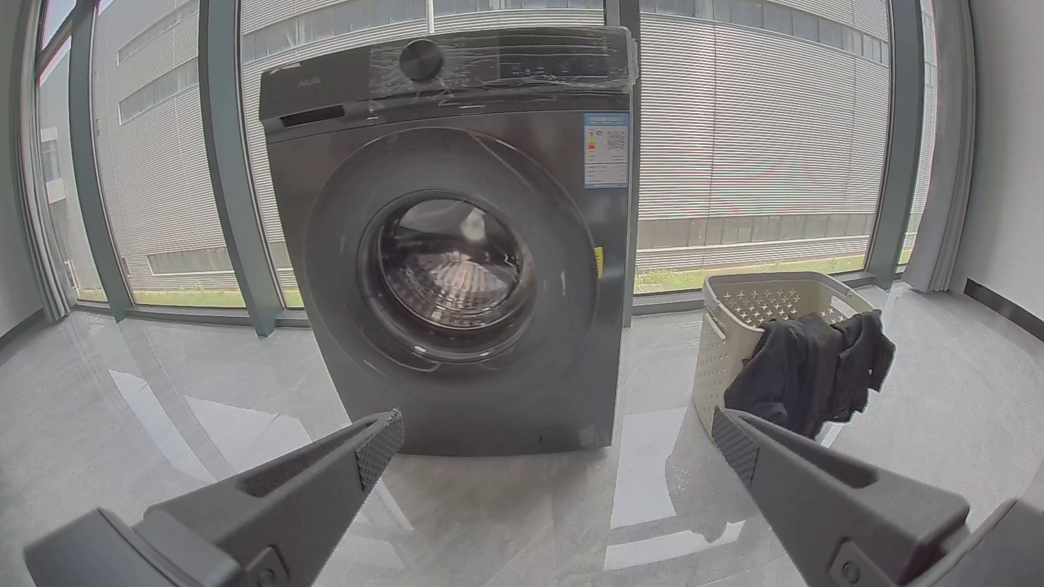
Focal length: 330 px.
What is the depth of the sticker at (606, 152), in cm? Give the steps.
True size ≈ 10.8 cm
Edge pixels: (606, 114), (606, 187)
Size in the image = 187 − 114 = 73 px
Distance = focal length × true size / size in the image = 330 × 10.8 / 73 = 48.8 cm
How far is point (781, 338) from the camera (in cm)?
49.7
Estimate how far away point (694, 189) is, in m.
1.183
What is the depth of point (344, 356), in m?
0.561
